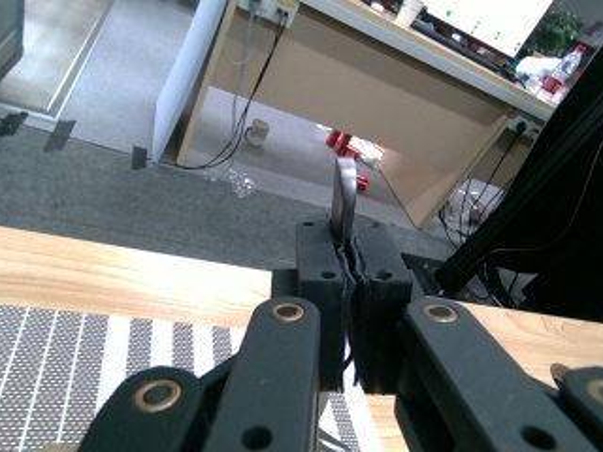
[request] Which has the larger depth value, pixel (161, 302) or pixel (375, 230)?
[reply] pixel (161, 302)
[request] The metal handle seen at (343, 196) vs pixel (428, 196), which is nearer the lens?
[reply] metal handle seen at (343, 196)
[request] Need depth of pixel (255, 371) from the camera. I need it in centimetres. Just the number.
[reply] 5.8
[request] Quick one: depth of pixel (421, 208)? I need it in centimetres. Just the number.
[reply] 202.2
[request] camera to pixel (138, 232) distance pls
I need it in centimetres. Just the number.
[reply] 117.7
[request] Camera distance of pixel (228, 258)? I need it in centimetres. Just the number.
[reply] 125.6
